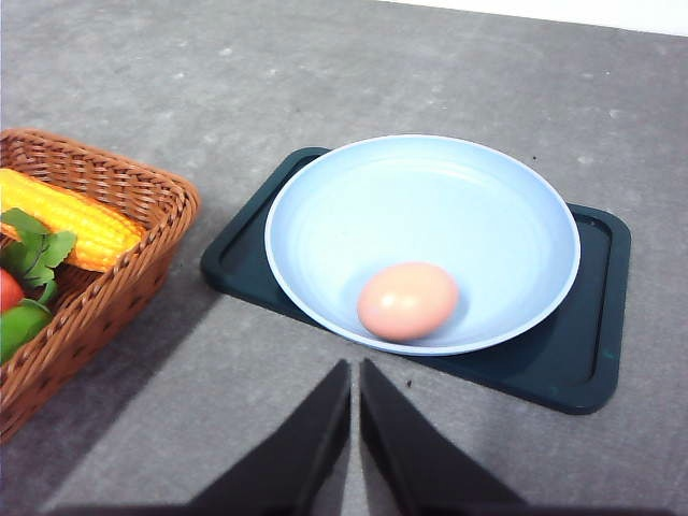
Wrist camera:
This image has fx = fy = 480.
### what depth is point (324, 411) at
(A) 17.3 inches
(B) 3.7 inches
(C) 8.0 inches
(B)

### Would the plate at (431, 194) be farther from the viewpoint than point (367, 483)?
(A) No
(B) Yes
(B)

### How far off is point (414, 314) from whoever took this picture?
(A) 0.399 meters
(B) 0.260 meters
(B)

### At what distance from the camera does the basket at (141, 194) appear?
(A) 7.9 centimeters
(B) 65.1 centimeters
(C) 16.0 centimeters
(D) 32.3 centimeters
(D)

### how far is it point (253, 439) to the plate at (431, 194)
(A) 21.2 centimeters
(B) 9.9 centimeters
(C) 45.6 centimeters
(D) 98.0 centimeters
(A)

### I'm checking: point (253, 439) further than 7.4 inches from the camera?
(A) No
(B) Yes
(B)

